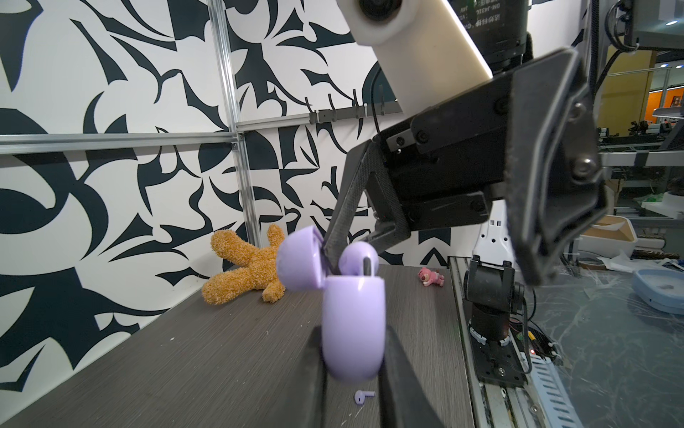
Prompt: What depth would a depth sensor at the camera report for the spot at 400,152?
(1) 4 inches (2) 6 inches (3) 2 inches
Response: 2

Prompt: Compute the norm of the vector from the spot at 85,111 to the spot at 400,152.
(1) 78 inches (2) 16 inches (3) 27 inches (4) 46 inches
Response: 3

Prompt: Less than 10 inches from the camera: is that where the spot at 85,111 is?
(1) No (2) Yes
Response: 1

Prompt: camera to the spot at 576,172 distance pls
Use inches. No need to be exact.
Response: 4 inches

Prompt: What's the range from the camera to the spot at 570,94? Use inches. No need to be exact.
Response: 3 inches

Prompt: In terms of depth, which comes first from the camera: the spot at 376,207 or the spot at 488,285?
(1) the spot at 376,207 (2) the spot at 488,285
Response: 1

